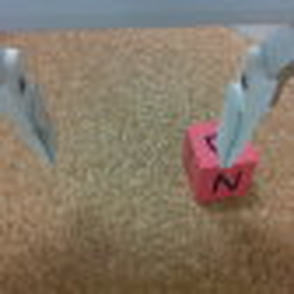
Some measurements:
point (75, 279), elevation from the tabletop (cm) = 0.0
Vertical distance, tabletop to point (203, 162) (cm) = 3.5
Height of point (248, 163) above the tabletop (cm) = 3.4
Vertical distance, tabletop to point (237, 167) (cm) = 3.2
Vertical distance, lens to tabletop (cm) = 20.0
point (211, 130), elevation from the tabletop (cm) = 3.6
